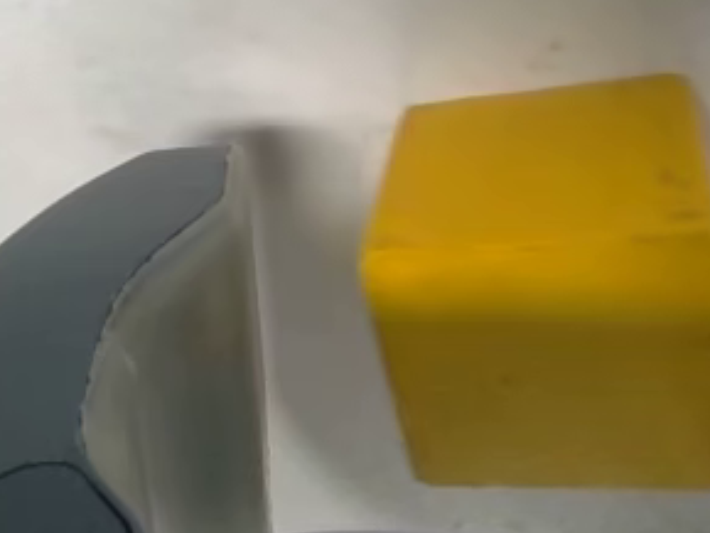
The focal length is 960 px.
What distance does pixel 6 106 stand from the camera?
0.525 ft

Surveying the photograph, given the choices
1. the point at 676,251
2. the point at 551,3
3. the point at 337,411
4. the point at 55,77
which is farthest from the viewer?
the point at 337,411

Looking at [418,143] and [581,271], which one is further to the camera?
[418,143]

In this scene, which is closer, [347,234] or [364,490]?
[347,234]

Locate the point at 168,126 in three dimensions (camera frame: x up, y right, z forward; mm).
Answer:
(23, -31, 157)

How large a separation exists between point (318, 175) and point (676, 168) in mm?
58

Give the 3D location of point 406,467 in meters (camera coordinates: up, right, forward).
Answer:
(-0.040, 0.010, 0.194)

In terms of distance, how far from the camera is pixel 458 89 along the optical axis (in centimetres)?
14.5

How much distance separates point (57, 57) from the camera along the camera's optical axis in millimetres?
153

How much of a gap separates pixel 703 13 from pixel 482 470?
0.221ft

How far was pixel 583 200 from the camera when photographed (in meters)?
0.118

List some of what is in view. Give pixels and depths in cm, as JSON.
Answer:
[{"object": "yellow cube", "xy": [551, 281], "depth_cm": 11.3}]

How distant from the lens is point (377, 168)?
155 mm

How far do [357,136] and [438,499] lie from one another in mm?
83

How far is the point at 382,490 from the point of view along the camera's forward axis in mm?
199

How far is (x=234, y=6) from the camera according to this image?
14.2 cm

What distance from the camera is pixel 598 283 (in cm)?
11.2

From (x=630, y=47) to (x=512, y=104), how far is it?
1.7cm
